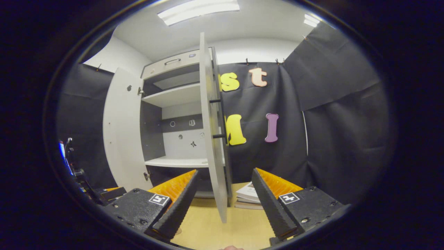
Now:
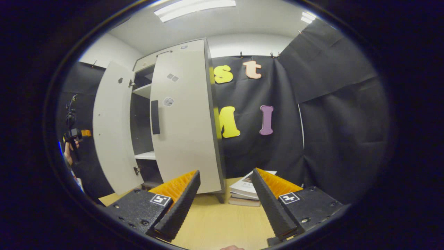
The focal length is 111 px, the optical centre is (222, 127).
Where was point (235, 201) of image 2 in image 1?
[240, 205]
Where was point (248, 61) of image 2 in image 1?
[254, 68]
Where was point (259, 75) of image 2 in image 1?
[265, 82]
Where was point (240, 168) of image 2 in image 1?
[246, 174]
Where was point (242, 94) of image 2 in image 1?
[249, 103]
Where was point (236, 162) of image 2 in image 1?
[241, 168]
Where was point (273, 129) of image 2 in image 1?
[278, 136]
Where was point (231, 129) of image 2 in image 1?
[237, 136]
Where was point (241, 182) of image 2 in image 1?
[247, 187]
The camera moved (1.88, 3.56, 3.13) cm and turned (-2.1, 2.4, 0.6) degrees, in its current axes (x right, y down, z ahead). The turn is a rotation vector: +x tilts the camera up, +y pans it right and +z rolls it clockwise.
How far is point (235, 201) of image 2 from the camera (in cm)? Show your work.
Same point in image 1: (240, 205)
Lens distortion: too large to triangulate
Depth ≈ 51.0 cm
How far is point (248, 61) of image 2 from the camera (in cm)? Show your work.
Same point in image 1: (254, 68)
Lens distortion: too large to triangulate
Depth ≈ 95.0 cm
